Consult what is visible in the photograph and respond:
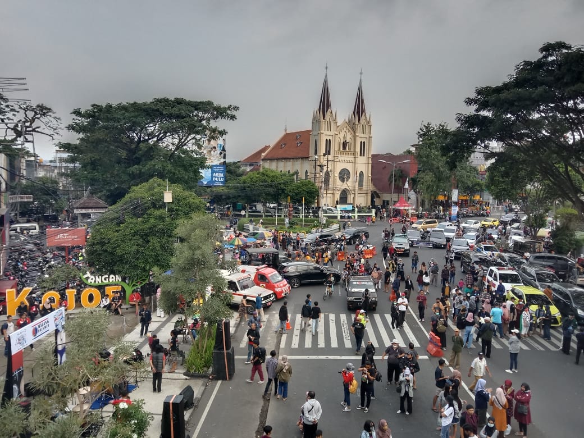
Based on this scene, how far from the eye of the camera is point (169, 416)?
970 cm

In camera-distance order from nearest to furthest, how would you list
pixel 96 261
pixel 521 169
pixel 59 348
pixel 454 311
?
pixel 59 348, pixel 454 311, pixel 96 261, pixel 521 169

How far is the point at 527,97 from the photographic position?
22.2 metres

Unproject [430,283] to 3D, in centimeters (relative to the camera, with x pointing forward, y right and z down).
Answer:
(2634, 833, 390)

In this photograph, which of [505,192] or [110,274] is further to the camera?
[505,192]

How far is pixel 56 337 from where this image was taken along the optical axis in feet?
37.0

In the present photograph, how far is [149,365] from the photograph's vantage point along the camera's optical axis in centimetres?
1409

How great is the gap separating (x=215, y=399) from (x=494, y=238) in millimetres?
39256

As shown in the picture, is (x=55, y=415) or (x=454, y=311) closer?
(x=55, y=415)

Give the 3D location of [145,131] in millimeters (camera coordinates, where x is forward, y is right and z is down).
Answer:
(44156, -14754, -8864)

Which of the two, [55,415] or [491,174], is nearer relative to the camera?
[55,415]

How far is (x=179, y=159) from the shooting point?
44.8 meters

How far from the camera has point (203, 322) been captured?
14609 millimetres

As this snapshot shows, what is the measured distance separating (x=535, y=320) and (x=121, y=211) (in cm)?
2042

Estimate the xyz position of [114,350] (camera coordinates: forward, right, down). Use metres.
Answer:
(9.48, -3.84, 2.84)

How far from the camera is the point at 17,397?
27.5 ft

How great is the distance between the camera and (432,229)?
41.3 m

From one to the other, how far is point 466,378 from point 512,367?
5.41 ft

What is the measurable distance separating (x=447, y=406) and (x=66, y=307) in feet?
58.2

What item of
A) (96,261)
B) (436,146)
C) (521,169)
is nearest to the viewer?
(96,261)

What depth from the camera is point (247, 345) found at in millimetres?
16578

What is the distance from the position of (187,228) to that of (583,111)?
20125mm

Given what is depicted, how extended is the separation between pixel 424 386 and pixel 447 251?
21474 millimetres
